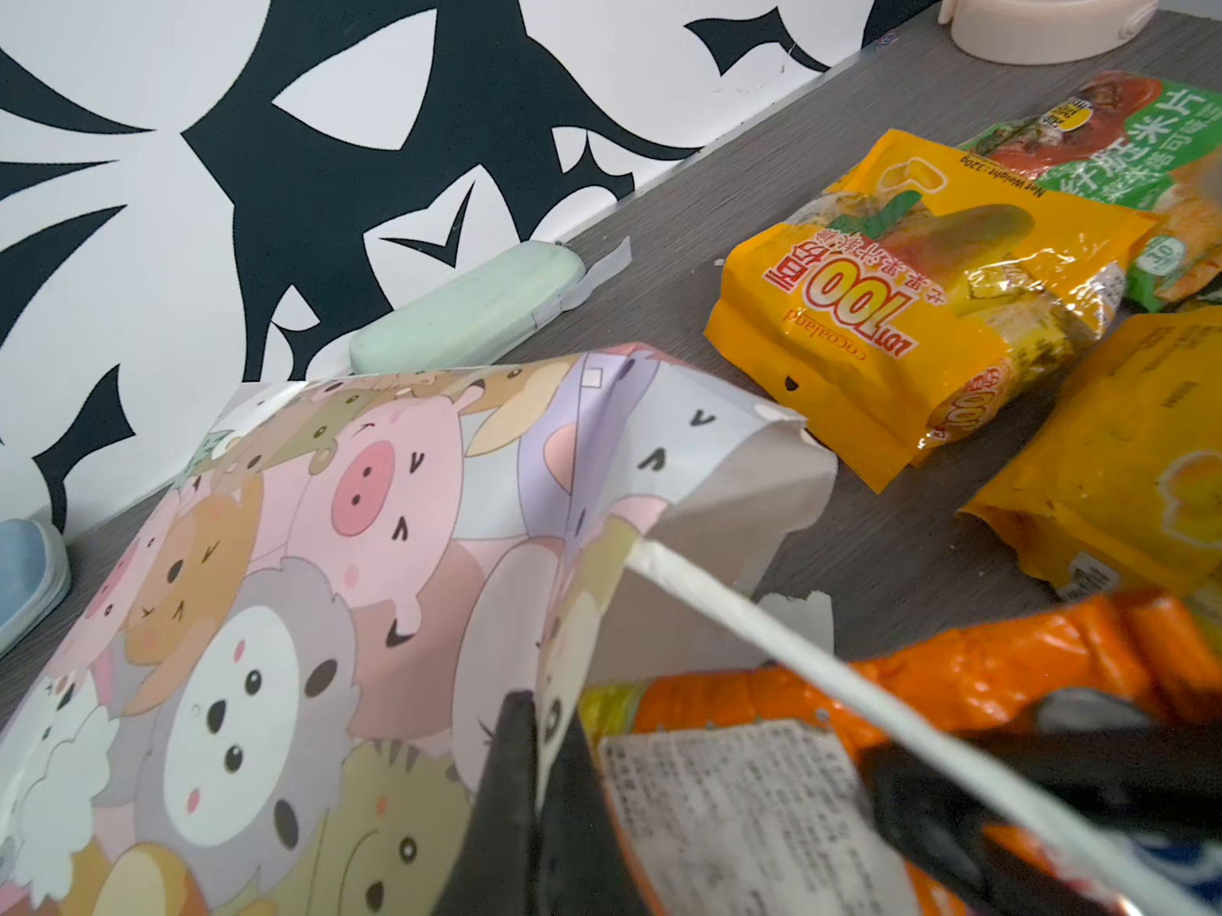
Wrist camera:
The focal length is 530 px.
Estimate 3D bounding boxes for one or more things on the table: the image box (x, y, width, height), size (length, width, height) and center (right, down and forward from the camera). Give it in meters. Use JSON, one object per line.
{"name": "yellow snack bag", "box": [707, 131, 447, 361], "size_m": [0.156, 0.136, 0.071], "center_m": [0.153, -0.077, 0.304]}

